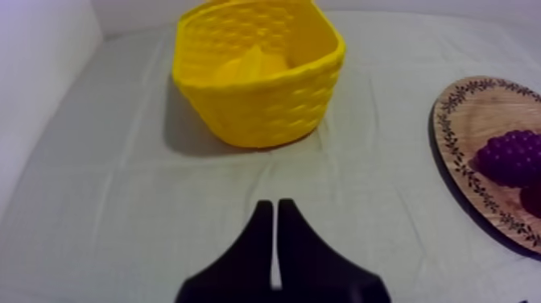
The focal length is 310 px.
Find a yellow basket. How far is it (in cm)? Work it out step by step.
Location: (260, 107)
Opposite edges: (172, 73), (338, 73)
Apparent size = 338 - 172 = 166 px
True size ≈ 17.9 cm
Distance from the camera = focal length * true size / apparent size = 310 * 17.9 / 166 = 33.4 cm
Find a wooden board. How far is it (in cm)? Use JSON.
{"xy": [487, 106], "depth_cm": 39.7}
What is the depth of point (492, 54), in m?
0.512
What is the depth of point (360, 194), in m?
0.331
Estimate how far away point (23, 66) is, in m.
0.395
